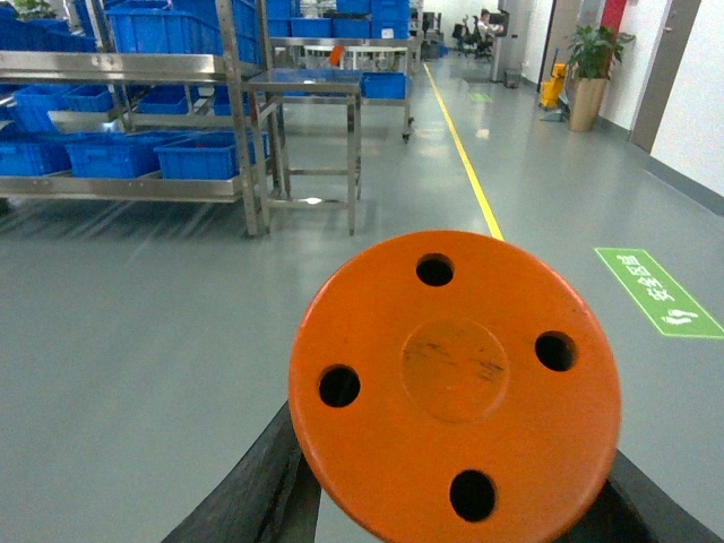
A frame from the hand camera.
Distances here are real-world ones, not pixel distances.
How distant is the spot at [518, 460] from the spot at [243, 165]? About 2330 mm, straight-line.
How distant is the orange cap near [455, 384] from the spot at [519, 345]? About 11 mm, straight-line.
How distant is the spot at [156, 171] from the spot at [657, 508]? About 2620 mm, straight-line.
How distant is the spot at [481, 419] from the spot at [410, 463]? About 12 mm, straight-line.
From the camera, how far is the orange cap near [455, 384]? Around 65 mm.
